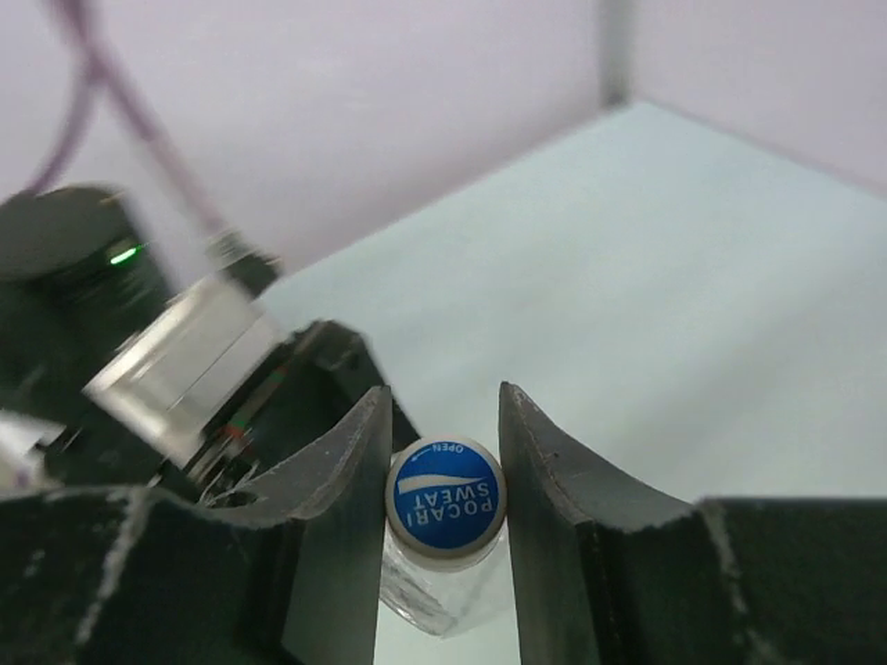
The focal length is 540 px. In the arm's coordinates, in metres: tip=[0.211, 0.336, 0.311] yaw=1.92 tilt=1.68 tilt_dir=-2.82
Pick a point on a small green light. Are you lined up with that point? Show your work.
Small green light: at (130, 252)
Where the gripper would land if it went straight down: below the picture
Error right in the picture ≈ -0.126 m
Error up in the picture ≈ 0.082 m
Picture right, in the arm's axes = (cos(yaw), sin(yaw)) = (cos(1.92), sin(1.92)) = (-0.342, 0.940)
Picture up, in the arm's axes = (-sin(yaw), cos(yaw)) = (-0.940, -0.342)
Move = error right × picture right + error up × picture up = -0.126 × (-0.342, 0.940) + 0.082 × (-0.940, -0.342) = (-0.034, -0.146) m
New position = tip + move = (0.211, 0.336) + (-0.034, -0.146) = (0.177, 0.190) m
Distance to move = √((-0.034)² + (-0.146)²) = 0.150 m
Lined up (within 0.02 m)? 0.150 ≥ 0.02, so no
